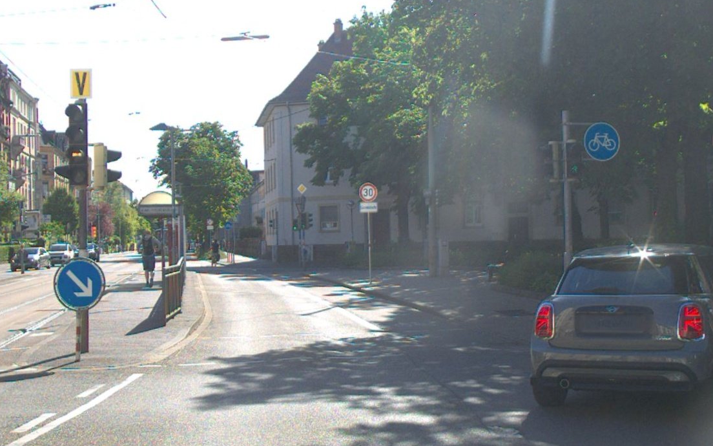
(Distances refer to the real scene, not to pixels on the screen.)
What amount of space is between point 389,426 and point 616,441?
1.79 m

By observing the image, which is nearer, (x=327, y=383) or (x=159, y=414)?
(x=159, y=414)

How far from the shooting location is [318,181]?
63.1m

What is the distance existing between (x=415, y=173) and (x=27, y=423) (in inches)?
1624

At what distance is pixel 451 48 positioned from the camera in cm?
2250

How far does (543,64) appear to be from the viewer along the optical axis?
84.8 feet

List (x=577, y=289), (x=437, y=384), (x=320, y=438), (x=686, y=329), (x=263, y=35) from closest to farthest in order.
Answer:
(x=320, y=438) < (x=686, y=329) < (x=577, y=289) < (x=437, y=384) < (x=263, y=35)

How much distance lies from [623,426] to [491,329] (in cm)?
992

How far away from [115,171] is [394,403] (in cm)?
632

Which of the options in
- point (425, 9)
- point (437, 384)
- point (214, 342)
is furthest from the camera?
point (425, 9)

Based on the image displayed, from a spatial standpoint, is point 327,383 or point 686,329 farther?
point 327,383

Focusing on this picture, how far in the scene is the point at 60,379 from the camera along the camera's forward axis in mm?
11616

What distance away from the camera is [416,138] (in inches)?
1735

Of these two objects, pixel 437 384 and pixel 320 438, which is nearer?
pixel 320 438

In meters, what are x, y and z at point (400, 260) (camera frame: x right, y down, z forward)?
(1.88, 1.54, 45.52)

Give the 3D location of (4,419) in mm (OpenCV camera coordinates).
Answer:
(-3083, 1645, 9013)

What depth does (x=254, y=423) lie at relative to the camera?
8.67m

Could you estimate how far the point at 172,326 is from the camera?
58.8 ft

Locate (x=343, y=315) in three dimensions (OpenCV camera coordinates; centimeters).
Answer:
(-27, 181, 2161)

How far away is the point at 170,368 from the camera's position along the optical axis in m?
12.6

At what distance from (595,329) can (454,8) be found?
12965mm

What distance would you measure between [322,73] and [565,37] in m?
44.9

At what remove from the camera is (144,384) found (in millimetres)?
11283
